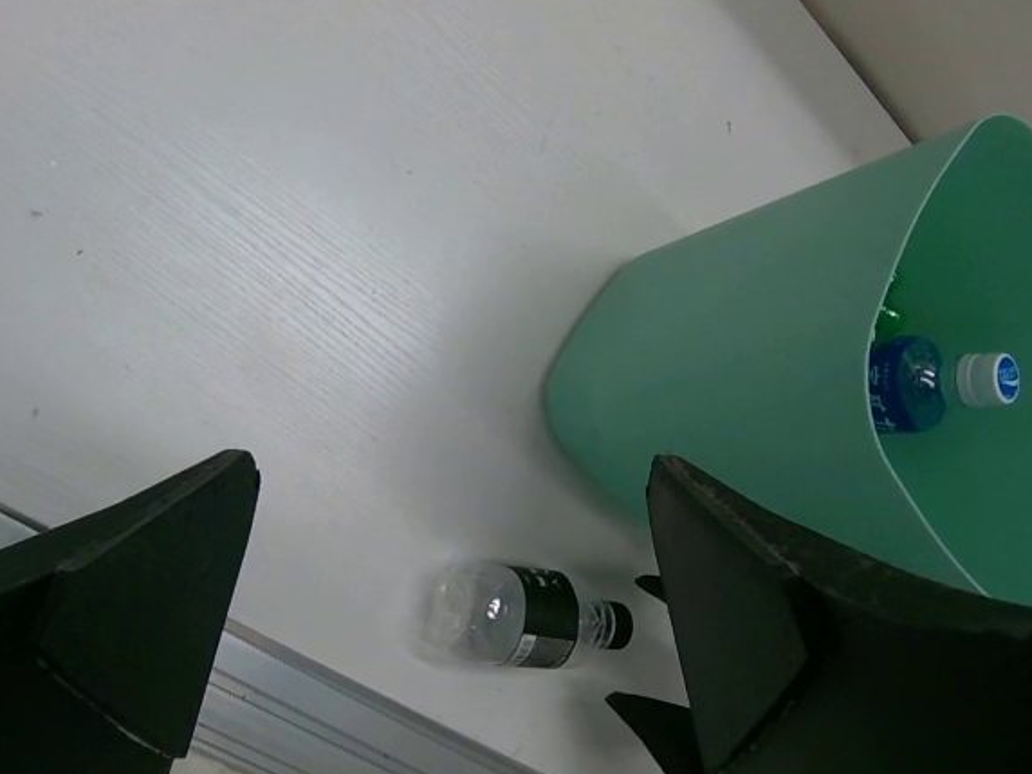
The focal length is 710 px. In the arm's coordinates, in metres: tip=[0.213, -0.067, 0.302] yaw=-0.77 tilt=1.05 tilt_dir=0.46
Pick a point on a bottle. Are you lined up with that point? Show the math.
Bottle: pixel (524, 612)
Where the gripper would land if lowered straight down: (210, 447)
Offset right in the image ~ 0.169 m
Offset up in the image ~ -0.098 m
Image right, in the arm's axes = (cos(yaw), sin(yaw)) = (cos(-0.77), sin(-0.77)) = (0.718, -0.696)
Image up, in the arm's axes = (-sin(yaw), cos(yaw)) = (0.696, 0.718)
Move = offset right * image right + offset up * image up = 0.169 * (0.718, -0.696) + (-0.098) * (0.696, 0.718) = (0.053, -0.188) m
Target = tip + move = (0.213, -0.067) + (0.053, -0.188) = (0.266, -0.255) m
Length of the move = sqrt(0.053**2 + (-0.188)**2) = 0.195 m
Lined up (within 0.02 m)? 0.195 >= 0.02, so no
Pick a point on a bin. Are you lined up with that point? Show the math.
Bin: pixel (758, 363)
Where the gripper would land if lowered straight down: (210, 447)
Offset right in the image ~ 0.198 m
Offset up in the image ~ 0.040 m
Image right, in the arm's axes = (cos(yaw), sin(yaw)) = (cos(-0.77), sin(-0.77)) = (0.718, -0.696)
Image up, in the arm's axes = (-sin(yaw), cos(yaw)) = (0.696, 0.718)
Move = offset right * image right + offset up * image up = 0.198 * (0.718, -0.696) + 0.040 * (0.696, 0.718) = (0.170, -0.109) m
Target = tip + move = (0.213, -0.067) + (0.170, -0.109) = (0.383, -0.176) m
Length of the move = sqrt(0.170**2 + (-0.109)**2) = 0.202 m
Lined up (within 0.02 m)? 0.202 >= 0.02, so no
